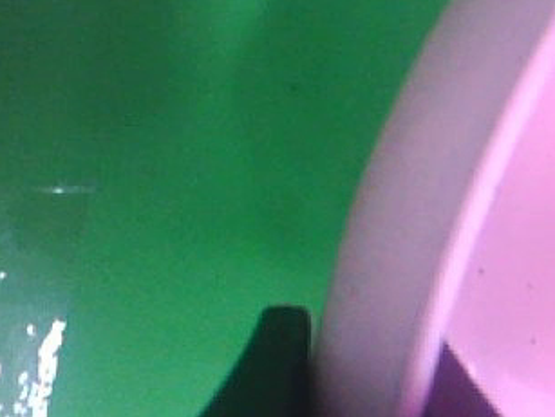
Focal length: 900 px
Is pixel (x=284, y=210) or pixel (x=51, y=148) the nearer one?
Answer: pixel (x=51, y=148)
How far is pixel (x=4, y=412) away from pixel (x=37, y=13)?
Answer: 7.9 centimetres
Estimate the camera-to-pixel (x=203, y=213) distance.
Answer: 19.6 centimetres
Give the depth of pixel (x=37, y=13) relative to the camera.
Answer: 16.8 centimetres
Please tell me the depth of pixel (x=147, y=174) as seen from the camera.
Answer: 18.8 centimetres
